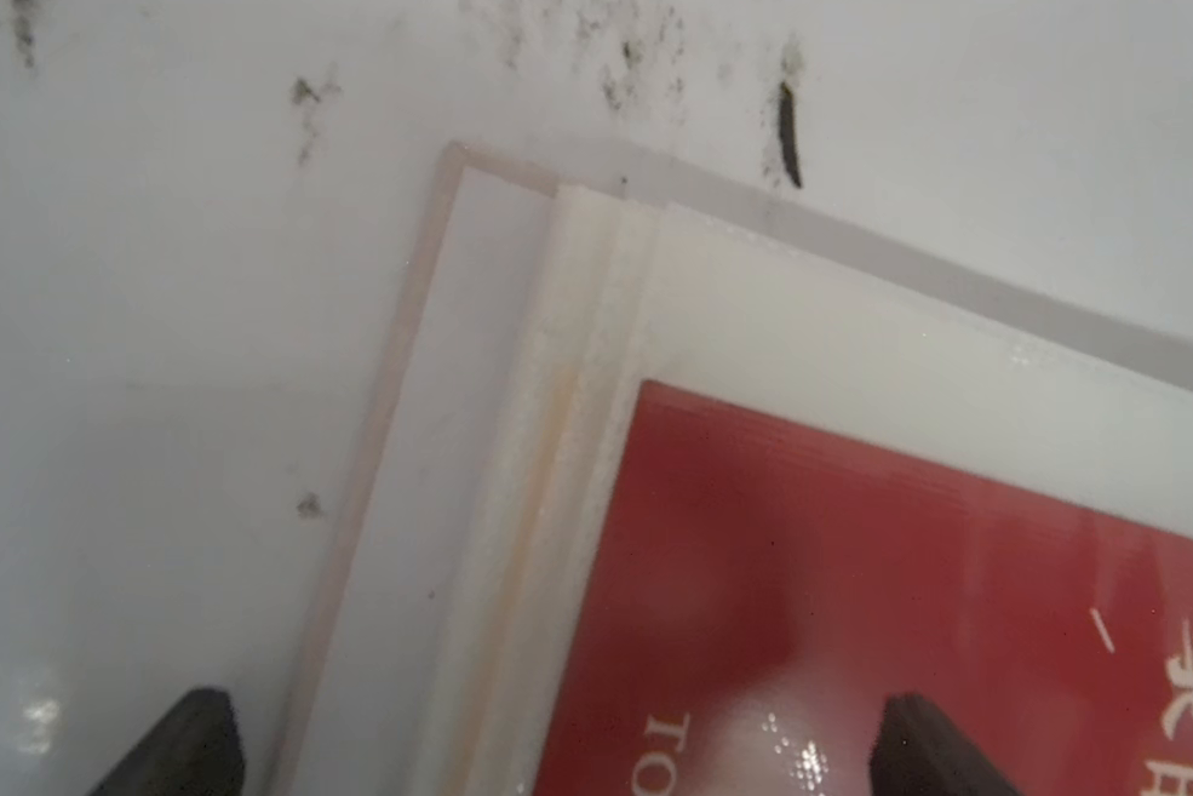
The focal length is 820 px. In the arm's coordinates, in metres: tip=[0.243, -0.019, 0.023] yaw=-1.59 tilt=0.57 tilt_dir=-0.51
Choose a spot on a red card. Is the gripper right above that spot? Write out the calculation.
Red card: at (939, 557)
Spot straight below the gripper: (568, 724)
Offset right in the image: about 0.054 m
Offset up in the image: about 0.015 m
Image right, in the arm's axes = (cos(yaw), sin(yaw)) = (cos(-1.59), sin(-1.59)) = (-0.019, -1.000)
Image up, in the arm's axes = (-sin(yaw), cos(yaw)) = (1.000, -0.019)
Move = offset right * image right + offset up * image up = 0.054 * (-0.019, -1.000) + 0.015 * (1.000, -0.019) = (0.014, -0.054) m
New position = tip + move = (0.243, -0.019) + (0.014, -0.054) = (0.257, -0.073) m
Length of the move = sqrt(0.014^2 + (-0.054)^2) = 0.056 m
Lined up (within 0.02 m)? 0.056 >= 0.02, so no
